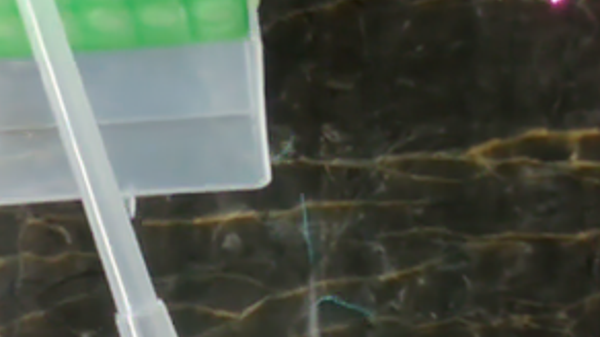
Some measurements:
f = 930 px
I want to know how far the spot at x=461, y=50 is from the camera. Measure in mm.
Answer:
The spot at x=461, y=50 sits 389 millimetres from the camera.
Tell me the distance from the camera to the spot at x=537, y=270. Measure in mm.
Answer:
The range from the camera to the spot at x=537, y=270 is 423 millimetres.
depth of the spot at x=555, y=66
Measure in mm.
Answer:
The camera sees the spot at x=555, y=66 at a depth of 393 millimetres.
Estimate the camera's range to the spot at x=453, y=89. Measure in mm.
Answer:
The distance between the lens and the spot at x=453, y=89 is 395 millimetres.
From the camera, how far is the spot at x=15, y=165 in mm?
Answer:
In camera coordinates, the spot at x=15, y=165 has a depth of 389 millimetres.
Estimate how far from the lens the spot at x=473, y=107 is. Measure in mm.
Answer:
From where the picture was taken, the spot at x=473, y=107 is about 397 millimetres away.
please estimate depth for the spot at x=204, y=235
Measure in mm.
Answer:
The photo places the spot at x=204, y=235 at a depth of 411 millimetres.
